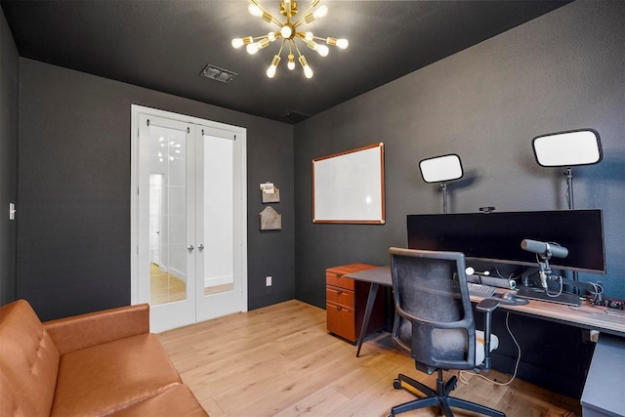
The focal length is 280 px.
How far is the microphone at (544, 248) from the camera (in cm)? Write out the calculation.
Opposite edges: (520, 245), (568, 252)
Actual size parallel to the image plane ≈ 29.8 cm
Size in the image = √((568 - 520)² + (252 - 245)²) = 49 px
Depth = focal length × actual size / size in the image = 280 × 29.8 / 49 = 170.3 cm
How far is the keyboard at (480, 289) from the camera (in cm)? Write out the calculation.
Opposite edges: (467, 287), (496, 292)
Actual size parallel to the image plane ≈ 19.8 cm
Size in the image = √((496 - 467)² + (292 - 287)²) = 29 px
Depth = focal length × actual size / size in the image = 280 × 19.8 / 29 = 191.2 cm
